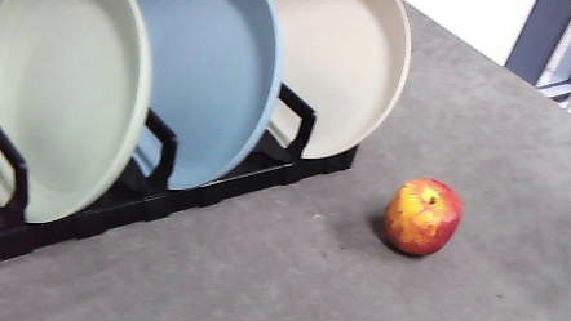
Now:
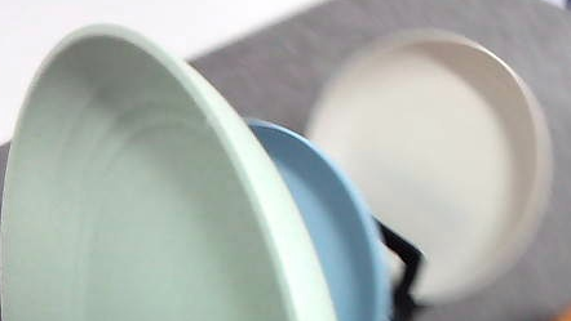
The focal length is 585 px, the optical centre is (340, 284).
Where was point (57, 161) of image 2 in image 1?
out of view
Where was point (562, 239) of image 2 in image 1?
[428, 171]
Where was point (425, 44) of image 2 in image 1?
out of view
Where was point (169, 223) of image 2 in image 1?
out of view
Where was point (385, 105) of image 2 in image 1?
[316, 18]
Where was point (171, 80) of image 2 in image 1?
out of view
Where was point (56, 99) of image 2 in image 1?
out of view
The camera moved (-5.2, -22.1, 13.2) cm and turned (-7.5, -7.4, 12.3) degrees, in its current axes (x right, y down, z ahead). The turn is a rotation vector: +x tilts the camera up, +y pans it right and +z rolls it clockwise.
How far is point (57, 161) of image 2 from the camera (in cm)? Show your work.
Match in image 1: out of view, so can't triangulate
Estimated depth: about 20.7 cm
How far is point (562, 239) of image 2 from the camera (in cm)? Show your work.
Match in image 1: (428, 171)
Lens distortion: small
With the camera's turn undone = (428, 171) rotated by (7.5, 7.4, -12.3) degrees = (475, 59)
Parallax in y = 59 - 239 = -180 px
Pixels from centre = 59 - 284 = -225 px
Depth = (focal length * move down - pixels from centre * move ahead) / parallax = (585 * (-22.1) - (-225) * 13.2) / (-180) = (-12928.5 - (-2970)) / (-180) = -9958.5 / (-180) = 55.3 cm
